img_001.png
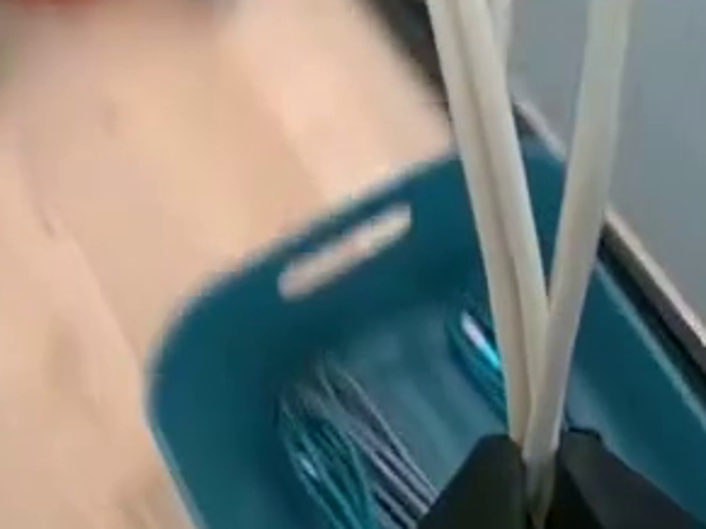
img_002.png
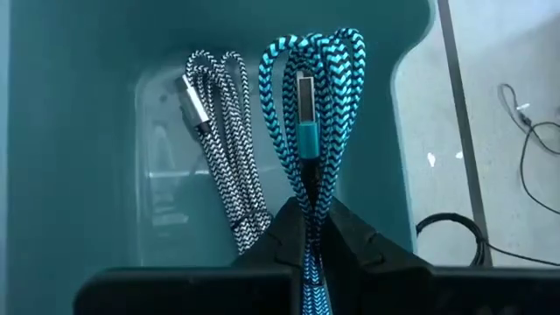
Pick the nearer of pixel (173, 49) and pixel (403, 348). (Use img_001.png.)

Pixel (403, 348).

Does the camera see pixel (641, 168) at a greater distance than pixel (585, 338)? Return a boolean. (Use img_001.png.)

True

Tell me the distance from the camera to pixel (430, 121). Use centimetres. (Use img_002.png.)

Estimated at 127.7 centimetres.

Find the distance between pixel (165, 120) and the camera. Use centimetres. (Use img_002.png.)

That's 14.7 centimetres.

